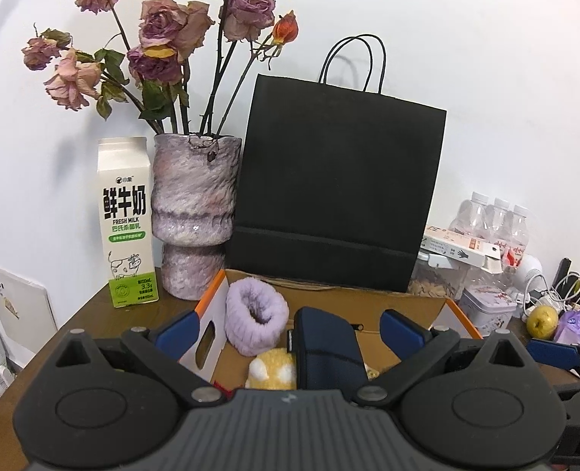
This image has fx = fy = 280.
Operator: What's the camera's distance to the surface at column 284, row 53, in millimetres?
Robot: ~393 millimetres
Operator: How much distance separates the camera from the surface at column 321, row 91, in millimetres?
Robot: ~321 millimetres
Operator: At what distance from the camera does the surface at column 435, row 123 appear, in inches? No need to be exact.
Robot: ~12 inches
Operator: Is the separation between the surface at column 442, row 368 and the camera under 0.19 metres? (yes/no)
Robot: Yes
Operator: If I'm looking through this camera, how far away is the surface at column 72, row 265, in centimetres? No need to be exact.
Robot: ~53 centimetres
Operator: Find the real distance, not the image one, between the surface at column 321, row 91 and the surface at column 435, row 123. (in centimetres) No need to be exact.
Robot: ~15 centimetres
